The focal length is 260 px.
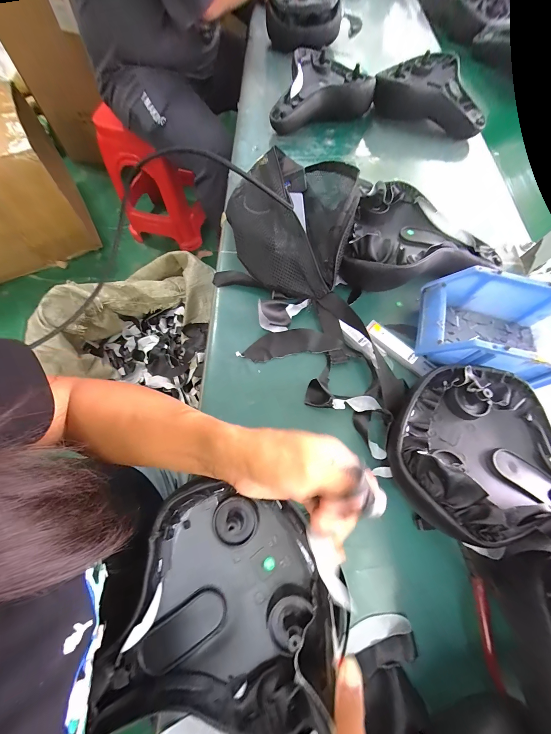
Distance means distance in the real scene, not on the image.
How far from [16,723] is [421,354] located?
0.421 meters

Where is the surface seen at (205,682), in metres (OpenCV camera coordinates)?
(-0.054, 0.245, 0.204)

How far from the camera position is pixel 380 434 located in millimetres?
330

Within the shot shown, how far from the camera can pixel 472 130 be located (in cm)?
55.8

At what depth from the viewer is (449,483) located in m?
0.240

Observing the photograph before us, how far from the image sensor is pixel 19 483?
0.460ft

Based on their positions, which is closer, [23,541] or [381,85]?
[23,541]

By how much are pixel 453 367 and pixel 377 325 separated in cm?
10.7

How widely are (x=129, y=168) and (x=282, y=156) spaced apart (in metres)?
1.231

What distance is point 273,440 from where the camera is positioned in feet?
0.633

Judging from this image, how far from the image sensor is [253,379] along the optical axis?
36.3 centimetres

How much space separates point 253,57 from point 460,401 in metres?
1.040

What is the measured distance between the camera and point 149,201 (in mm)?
1555

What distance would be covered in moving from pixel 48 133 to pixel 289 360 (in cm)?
261.8

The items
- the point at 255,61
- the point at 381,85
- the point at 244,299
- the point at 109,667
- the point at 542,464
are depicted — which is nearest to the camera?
the point at 109,667

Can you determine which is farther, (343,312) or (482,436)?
(343,312)

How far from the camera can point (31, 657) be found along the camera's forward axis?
0.135 m

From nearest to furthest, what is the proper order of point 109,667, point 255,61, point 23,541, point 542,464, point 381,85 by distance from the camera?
point 23,541 < point 109,667 < point 542,464 < point 381,85 < point 255,61

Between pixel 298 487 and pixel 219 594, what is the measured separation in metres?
0.142

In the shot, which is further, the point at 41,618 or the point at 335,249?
the point at 335,249

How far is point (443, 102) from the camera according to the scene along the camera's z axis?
553mm

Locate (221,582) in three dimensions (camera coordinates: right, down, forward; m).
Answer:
(-0.047, 0.188, 0.230)

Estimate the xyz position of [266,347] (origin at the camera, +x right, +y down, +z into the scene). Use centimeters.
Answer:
(-1.3, -2.8, 36.2)
